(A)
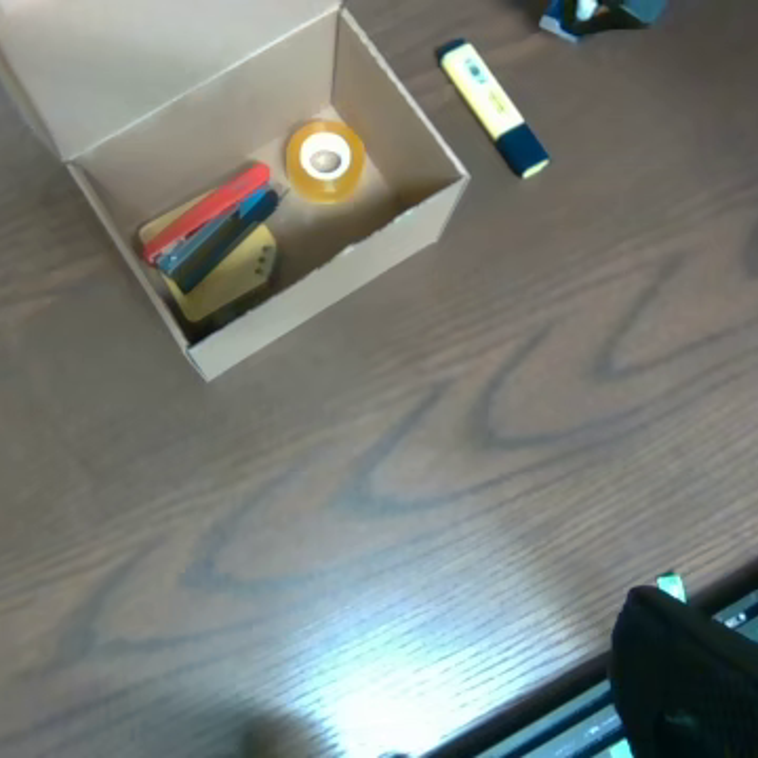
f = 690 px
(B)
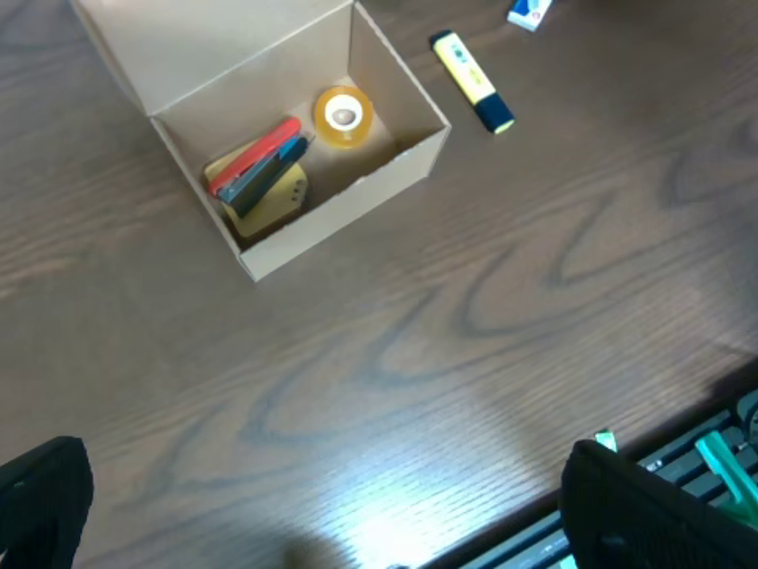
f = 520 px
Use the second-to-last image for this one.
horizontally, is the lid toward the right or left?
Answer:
left
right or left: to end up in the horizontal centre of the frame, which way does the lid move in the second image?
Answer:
right
